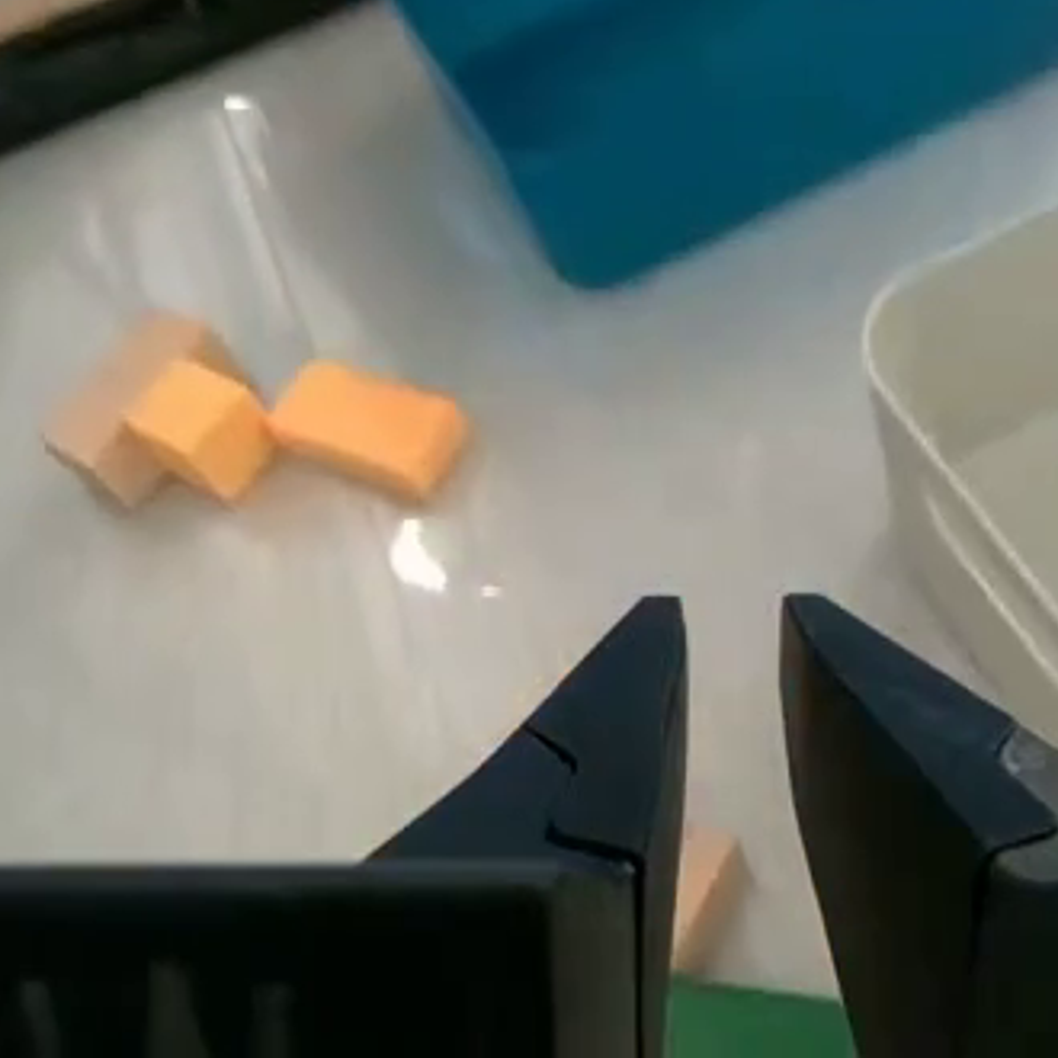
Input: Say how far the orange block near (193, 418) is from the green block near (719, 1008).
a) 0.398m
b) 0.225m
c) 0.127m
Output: b
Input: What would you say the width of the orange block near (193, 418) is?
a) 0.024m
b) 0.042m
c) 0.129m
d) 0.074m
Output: b
